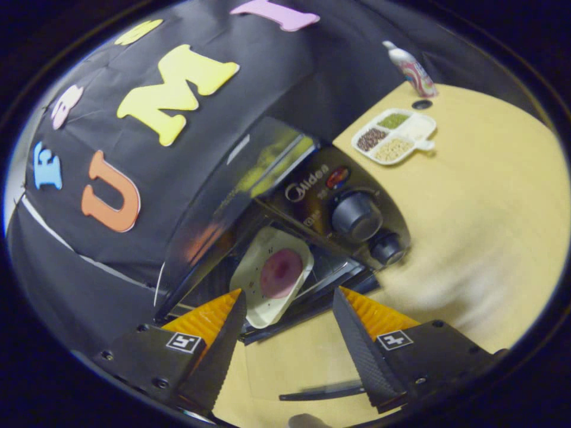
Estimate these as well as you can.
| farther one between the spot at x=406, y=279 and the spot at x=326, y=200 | the spot at x=406, y=279 |
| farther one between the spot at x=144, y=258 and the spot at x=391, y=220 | the spot at x=144, y=258 |
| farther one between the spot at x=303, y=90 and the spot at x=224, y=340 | the spot at x=303, y=90 |
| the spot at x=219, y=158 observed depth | 578 mm |
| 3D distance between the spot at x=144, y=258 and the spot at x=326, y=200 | 1024 mm |
